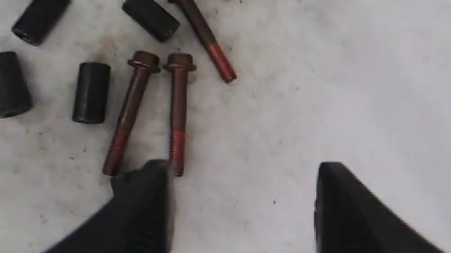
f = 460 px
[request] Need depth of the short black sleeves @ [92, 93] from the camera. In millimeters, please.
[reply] 264
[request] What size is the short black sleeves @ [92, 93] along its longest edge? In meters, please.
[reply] 0.035
